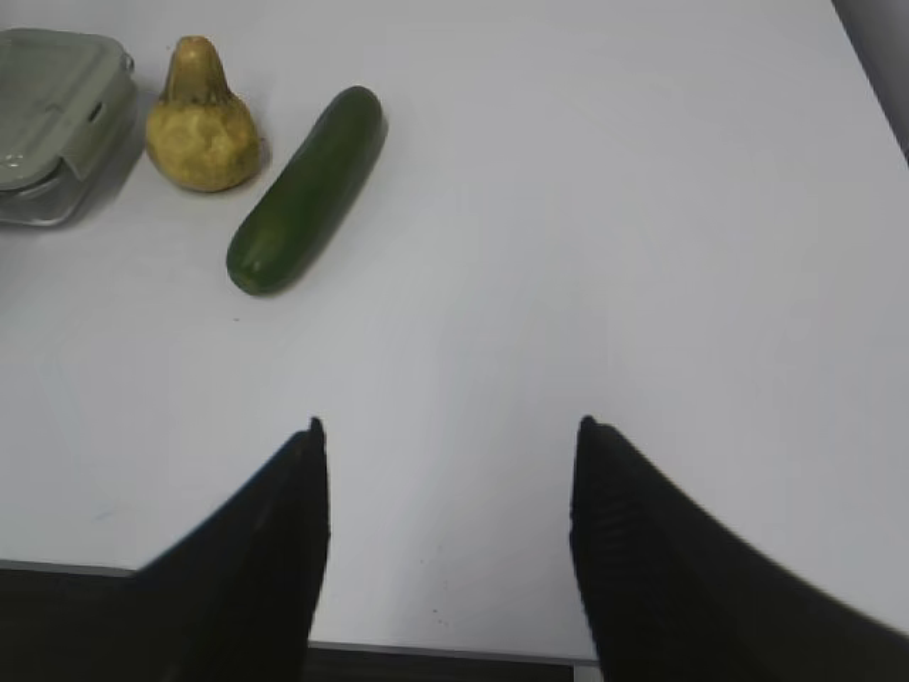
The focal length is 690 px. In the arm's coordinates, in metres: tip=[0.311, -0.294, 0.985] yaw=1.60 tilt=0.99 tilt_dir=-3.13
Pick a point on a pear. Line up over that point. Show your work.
Pear: at (202, 121)
Spot straight below the gripper: (432, 642)
Error right in the image ~ -0.137 m
Error up in the image ~ 0.278 m
Image right, in the arm's axes = (cos(yaw), sin(yaw)) = (cos(1.60), sin(1.60)) = (-0.029, 1.000)
Image up, in the arm's axes = (-sin(yaw), cos(yaw)) = (-1.000, -0.029)
Move = error right * image right + error up * image up = -0.137 * (-0.029, 1.000) + 0.278 * (-1.000, -0.029) = (-0.274, -0.145) m
Target = tip + move = (0.311, -0.294) + (-0.274, -0.145) = (0.037, -0.439) m
Length of the move = sqrt((-0.274)**2 + (-0.145)**2) = 0.310 m
Lined up to begin with (within 0.02 m)? 0.310 >= 0.02, so no
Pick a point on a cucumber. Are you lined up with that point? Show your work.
Cucumber: at (306, 189)
Spot straight below the gripper: (432, 642)
Error right in the image ~ -0.075 m
Error up in the image ~ 0.240 m
Image right, in the arm's axes = (cos(yaw), sin(yaw)) = (cos(1.60), sin(1.60)) = (-0.029, 1.000)
Image up, in the arm's axes = (-sin(yaw), cos(yaw)) = (-1.000, -0.029)
Move = error right * image right + error up * image up = -0.075 * (-0.029, 1.000) + 0.240 * (-1.000, -0.029) = (-0.238, -0.082) m
Target = tip + move = (0.311, -0.294) + (-0.238, -0.082) = (0.073, -0.376) m
Length of the move = sqrt((-0.238)**2 + (-0.082)**2) = 0.252 m
Lined up (within 0.02 m)? 0.252 >= 0.02, so no
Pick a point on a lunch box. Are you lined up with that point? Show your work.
Lunch box: at (54, 121)
Spot straight below the gripper: (432, 642)
Error right in the image ~ -0.220 m
Error up in the image ~ 0.276 m
Image right, in the arm's axes = (cos(yaw), sin(yaw)) = (cos(1.60), sin(1.60)) = (-0.029, 1.000)
Image up, in the arm's axes = (-sin(yaw), cos(yaw)) = (-1.000, -0.029)
Move = error right * image right + error up * image up = -0.220 * (-0.029, 1.000) + 0.276 * (-1.000, -0.029) = (-0.270, -0.228) m
Target = tip + move = (0.311, -0.294) + (-0.270, -0.228) = (0.041, -0.522) m
Length of the move = sqrt((-0.270)**2 + (-0.228)**2) = 0.353 m
Lined up (within 0.02 m)? 0.353 >= 0.02, so no
